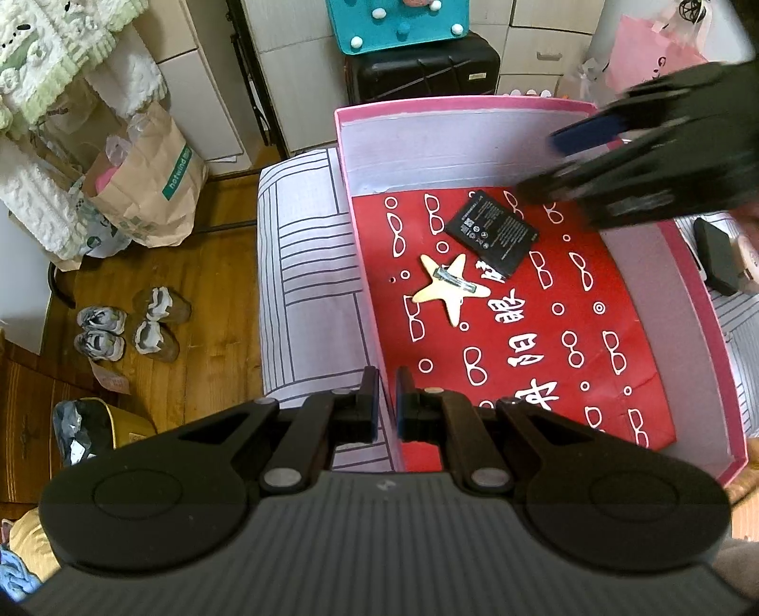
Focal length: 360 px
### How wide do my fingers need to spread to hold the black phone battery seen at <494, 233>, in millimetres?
approximately 62 mm

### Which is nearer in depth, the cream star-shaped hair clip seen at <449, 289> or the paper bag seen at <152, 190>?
the cream star-shaped hair clip

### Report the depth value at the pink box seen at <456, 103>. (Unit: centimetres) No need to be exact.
approximately 21 cm

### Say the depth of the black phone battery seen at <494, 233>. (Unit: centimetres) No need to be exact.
approximately 26 cm

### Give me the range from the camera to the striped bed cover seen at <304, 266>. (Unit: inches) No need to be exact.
approximately 11 in

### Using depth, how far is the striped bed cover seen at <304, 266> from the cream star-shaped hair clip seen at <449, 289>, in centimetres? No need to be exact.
approximately 12 cm

